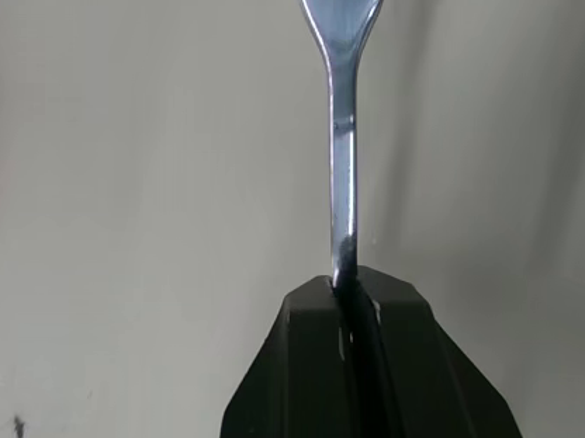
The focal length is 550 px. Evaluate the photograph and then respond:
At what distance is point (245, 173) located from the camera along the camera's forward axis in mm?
130

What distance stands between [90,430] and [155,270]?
47 mm

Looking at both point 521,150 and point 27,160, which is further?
point 27,160

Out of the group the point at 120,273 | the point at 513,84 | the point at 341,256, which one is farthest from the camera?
the point at 120,273

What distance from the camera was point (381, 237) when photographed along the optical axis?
0.12 metres

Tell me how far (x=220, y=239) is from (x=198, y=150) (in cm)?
2.2

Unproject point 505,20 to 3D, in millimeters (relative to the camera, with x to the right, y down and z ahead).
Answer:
(44, -41, 117)

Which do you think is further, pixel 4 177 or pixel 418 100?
pixel 4 177

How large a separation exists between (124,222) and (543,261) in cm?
9.8

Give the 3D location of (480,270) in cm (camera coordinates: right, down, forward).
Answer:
(4.0, 1.1, 11.8)

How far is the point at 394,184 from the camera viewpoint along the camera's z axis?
122 millimetres

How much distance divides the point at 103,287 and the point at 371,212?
71mm

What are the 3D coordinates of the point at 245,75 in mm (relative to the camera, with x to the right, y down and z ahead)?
(-11, -33, 130)

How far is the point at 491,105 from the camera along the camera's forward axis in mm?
118

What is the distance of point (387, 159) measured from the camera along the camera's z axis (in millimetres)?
122

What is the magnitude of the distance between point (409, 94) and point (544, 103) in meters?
0.03

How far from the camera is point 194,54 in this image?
13.4cm

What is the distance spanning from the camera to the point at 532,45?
11.6 centimetres

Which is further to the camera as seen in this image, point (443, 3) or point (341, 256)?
point (443, 3)

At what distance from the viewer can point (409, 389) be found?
64 millimetres

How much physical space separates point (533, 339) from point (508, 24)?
66mm

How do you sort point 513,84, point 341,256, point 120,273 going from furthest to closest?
point 120,273 → point 513,84 → point 341,256

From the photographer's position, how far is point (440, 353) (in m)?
0.07
